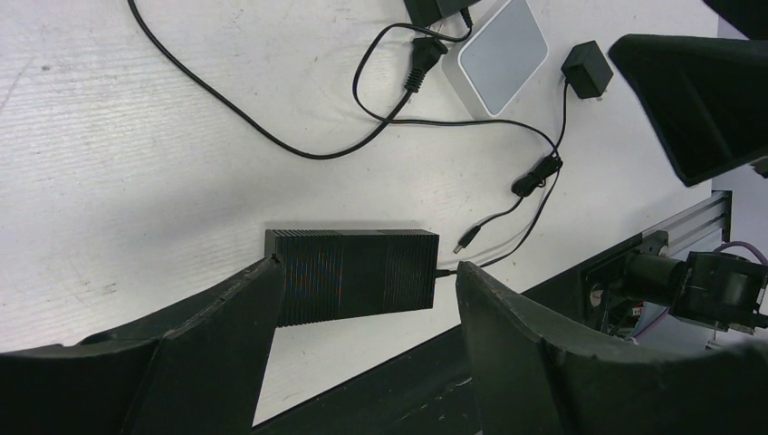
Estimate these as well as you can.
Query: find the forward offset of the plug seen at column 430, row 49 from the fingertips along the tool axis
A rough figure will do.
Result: 22 cm
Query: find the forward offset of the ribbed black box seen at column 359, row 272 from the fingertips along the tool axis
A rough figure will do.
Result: 8 cm
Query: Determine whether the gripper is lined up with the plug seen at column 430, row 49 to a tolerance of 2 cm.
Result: no
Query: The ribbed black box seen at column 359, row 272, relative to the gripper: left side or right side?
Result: left
